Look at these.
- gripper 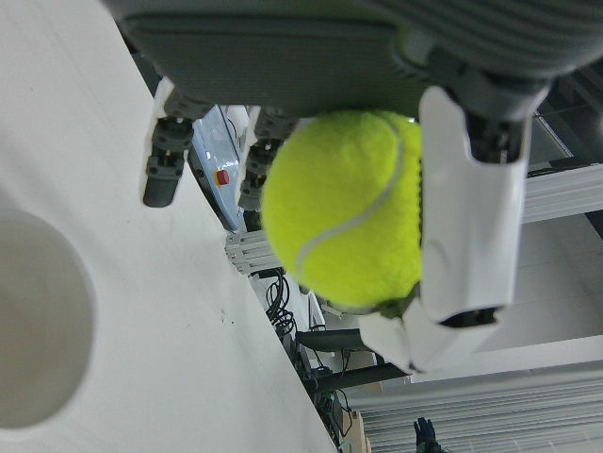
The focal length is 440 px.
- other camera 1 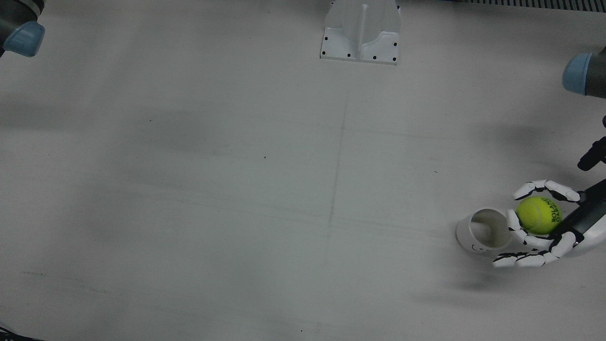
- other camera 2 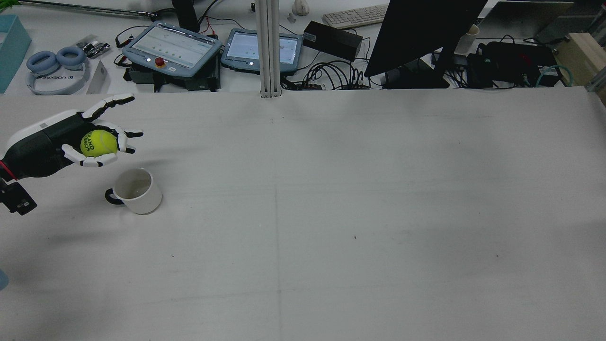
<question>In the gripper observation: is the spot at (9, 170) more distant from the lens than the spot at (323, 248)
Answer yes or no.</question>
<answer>yes</answer>
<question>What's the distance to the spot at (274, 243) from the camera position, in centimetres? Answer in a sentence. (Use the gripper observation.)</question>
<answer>The spot at (274, 243) has a depth from the camera of 11.7cm.</answer>
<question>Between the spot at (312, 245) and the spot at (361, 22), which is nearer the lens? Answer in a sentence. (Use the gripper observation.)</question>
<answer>Between the spot at (361, 22) and the spot at (312, 245), the one that comes first in depth is the spot at (361, 22).</answer>
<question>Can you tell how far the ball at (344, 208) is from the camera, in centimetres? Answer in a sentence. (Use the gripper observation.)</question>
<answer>The ball at (344, 208) sits 10.4cm from the camera.</answer>
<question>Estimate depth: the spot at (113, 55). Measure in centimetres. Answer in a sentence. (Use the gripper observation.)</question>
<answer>The spot at (113, 55) has a depth from the camera of 46.6cm.</answer>
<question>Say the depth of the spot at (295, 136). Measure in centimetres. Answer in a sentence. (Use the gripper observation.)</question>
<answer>Along the camera's viewing axis, the spot at (295, 136) is 11.1cm out.</answer>
